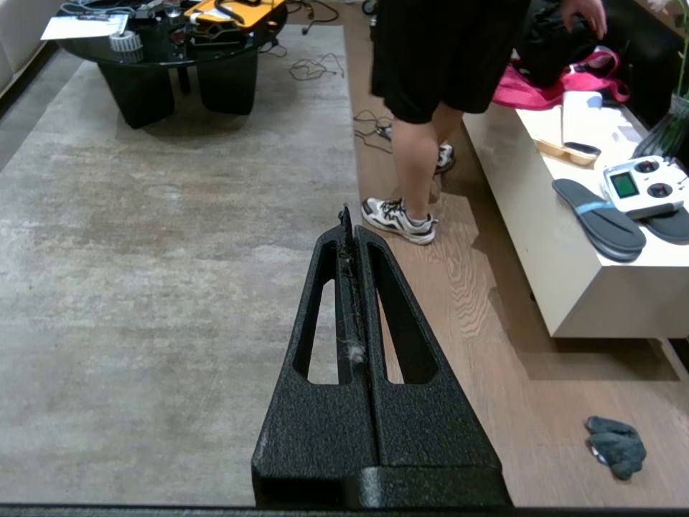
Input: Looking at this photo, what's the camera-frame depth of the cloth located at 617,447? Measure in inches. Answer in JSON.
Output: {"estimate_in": 45.0}
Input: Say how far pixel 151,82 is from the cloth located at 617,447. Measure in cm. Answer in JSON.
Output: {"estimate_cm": 204.5}
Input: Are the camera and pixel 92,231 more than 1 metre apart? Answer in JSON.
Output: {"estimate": true}
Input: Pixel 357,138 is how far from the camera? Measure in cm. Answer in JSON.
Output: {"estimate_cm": 206.3}
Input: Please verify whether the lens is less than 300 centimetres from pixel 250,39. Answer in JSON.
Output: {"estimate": true}
